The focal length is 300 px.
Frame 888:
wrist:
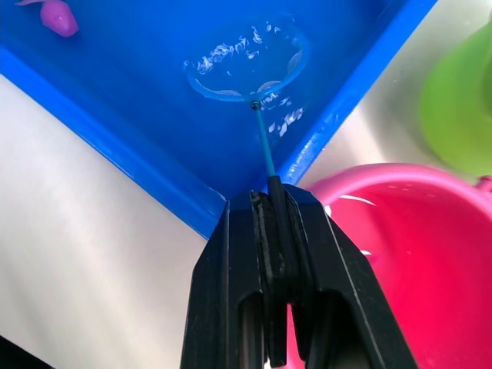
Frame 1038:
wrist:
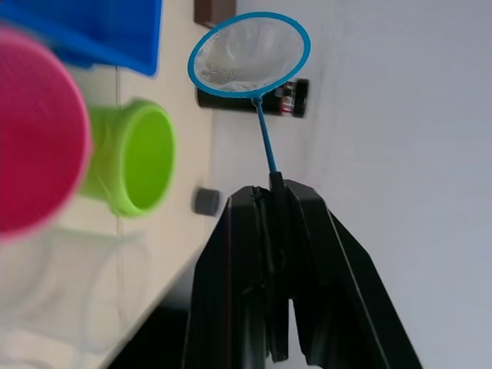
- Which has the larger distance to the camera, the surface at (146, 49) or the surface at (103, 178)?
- The surface at (146, 49).
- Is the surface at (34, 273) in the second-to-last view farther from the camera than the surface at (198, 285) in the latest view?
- Yes.
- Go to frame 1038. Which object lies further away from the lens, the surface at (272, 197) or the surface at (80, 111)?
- The surface at (80, 111).
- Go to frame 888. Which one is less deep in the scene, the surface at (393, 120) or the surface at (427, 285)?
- The surface at (427, 285).
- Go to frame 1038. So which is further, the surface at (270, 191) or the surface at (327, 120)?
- The surface at (327, 120).
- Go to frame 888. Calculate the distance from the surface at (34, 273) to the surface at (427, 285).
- 10.0 in.
